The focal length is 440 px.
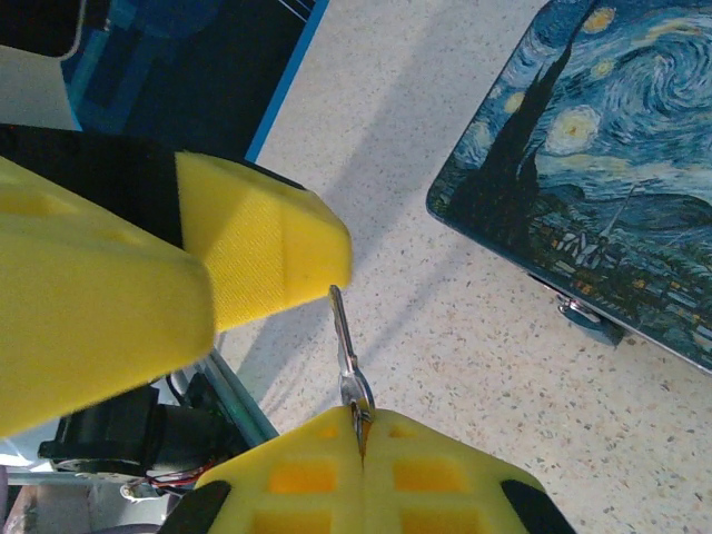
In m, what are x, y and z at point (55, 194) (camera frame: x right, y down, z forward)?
(-0.048, -0.012, 0.069)

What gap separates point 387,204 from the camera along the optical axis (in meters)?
0.384

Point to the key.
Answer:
[347,356]

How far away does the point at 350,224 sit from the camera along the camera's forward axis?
416 millimetres

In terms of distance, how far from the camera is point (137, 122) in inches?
24.60

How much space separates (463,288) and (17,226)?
0.266m

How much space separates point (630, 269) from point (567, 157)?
0.058 m

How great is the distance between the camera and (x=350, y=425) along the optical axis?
0.270 ft

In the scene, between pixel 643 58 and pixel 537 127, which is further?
pixel 537 127

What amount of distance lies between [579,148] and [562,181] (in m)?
0.016

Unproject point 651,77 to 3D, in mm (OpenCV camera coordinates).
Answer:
(114, -75, 167)

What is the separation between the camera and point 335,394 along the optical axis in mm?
354

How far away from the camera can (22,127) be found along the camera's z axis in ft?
0.356

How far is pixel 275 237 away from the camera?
0.376 ft

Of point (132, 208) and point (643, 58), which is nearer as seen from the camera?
point (132, 208)

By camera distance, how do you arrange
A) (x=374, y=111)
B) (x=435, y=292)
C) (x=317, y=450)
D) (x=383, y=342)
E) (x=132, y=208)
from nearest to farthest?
1. (x=317, y=450)
2. (x=132, y=208)
3. (x=435, y=292)
4. (x=383, y=342)
5. (x=374, y=111)

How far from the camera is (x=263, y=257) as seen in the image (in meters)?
0.118

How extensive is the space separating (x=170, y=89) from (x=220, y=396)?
0.453 metres
